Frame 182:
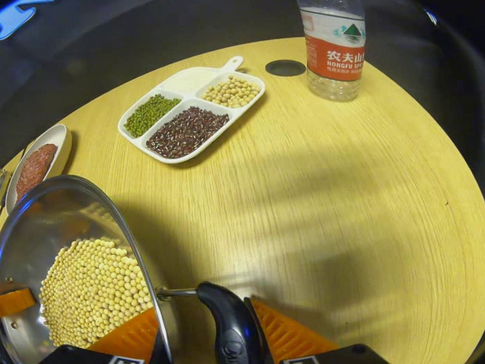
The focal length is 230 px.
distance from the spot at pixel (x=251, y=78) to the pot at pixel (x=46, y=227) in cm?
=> around 31.1 cm
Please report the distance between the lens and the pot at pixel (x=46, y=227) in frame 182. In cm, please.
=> around 16.6 cm
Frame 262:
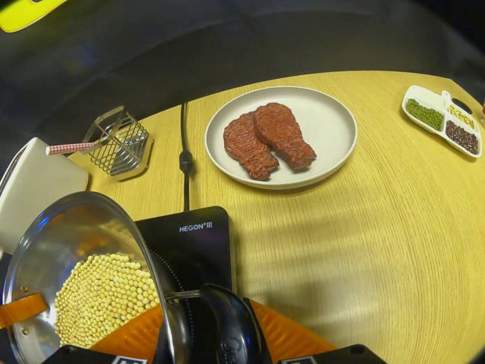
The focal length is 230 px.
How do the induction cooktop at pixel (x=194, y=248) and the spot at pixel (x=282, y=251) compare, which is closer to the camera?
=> the induction cooktop at pixel (x=194, y=248)
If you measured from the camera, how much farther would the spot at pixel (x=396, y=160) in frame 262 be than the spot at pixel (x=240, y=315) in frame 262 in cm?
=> around 15.8 cm
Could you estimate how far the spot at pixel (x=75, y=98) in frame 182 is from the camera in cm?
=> around 36.4 cm
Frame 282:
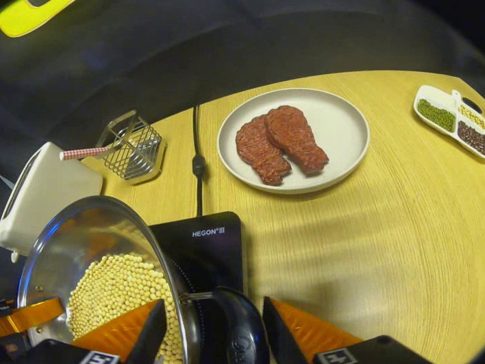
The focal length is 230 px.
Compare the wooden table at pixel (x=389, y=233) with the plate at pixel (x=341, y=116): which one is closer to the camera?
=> the wooden table
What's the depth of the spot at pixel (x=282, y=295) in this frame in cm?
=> around 18.6 cm
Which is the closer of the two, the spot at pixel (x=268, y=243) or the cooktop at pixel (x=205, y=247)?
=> the cooktop at pixel (x=205, y=247)
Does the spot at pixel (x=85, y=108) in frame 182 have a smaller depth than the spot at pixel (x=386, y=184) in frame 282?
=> no
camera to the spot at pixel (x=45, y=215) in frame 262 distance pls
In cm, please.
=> around 16.0 cm
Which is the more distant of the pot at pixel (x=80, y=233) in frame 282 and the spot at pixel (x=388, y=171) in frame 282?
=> the spot at pixel (x=388, y=171) in frame 282
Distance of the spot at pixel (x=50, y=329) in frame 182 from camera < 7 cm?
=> no
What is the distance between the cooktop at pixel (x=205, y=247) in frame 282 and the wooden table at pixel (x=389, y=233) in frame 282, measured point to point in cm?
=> around 19.1 cm
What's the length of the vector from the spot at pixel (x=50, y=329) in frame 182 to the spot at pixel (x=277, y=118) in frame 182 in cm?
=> around 38.6 cm
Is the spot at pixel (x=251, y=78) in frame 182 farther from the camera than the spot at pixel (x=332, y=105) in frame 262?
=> no
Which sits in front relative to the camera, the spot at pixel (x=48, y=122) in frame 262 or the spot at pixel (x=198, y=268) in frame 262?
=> the spot at pixel (x=198, y=268) in frame 262
